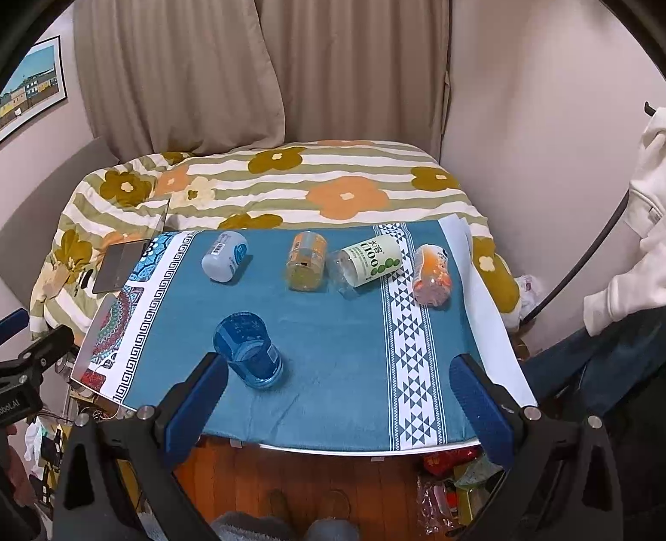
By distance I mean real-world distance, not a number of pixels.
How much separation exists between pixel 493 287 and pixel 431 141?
1.133 meters

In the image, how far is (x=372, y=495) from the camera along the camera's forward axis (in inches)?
27.30

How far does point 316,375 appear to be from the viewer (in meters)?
0.324

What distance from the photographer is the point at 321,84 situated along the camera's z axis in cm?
118.4

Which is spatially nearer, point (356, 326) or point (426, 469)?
point (356, 326)

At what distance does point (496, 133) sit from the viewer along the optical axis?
2.711ft

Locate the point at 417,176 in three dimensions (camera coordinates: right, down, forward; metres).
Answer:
(0.351, -0.397, 1.026)

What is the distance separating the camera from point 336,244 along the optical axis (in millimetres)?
497

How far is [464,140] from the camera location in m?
1.083

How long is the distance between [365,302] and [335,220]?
0.493 m

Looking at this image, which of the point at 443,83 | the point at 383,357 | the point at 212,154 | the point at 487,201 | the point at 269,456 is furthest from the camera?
the point at 212,154

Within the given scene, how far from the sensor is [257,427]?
10.79 inches

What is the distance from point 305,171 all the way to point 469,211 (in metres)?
0.670

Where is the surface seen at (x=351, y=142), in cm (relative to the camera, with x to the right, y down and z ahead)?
(9.4, -67.2, 127.3)

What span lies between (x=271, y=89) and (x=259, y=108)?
0.160 metres

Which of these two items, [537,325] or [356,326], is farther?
[537,325]

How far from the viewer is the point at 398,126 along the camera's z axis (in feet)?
4.504

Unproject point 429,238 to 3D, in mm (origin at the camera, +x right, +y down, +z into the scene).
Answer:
(190, -64, 498)

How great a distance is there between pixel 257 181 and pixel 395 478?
1.313 metres

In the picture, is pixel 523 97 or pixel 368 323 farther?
pixel 523 97

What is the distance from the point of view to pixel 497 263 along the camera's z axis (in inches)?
23.45

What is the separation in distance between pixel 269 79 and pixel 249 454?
65.43 inches

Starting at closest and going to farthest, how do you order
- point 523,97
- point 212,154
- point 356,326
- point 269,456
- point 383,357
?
point 383,357
point 356,326
point 523,97
point 269,456
point 212,154
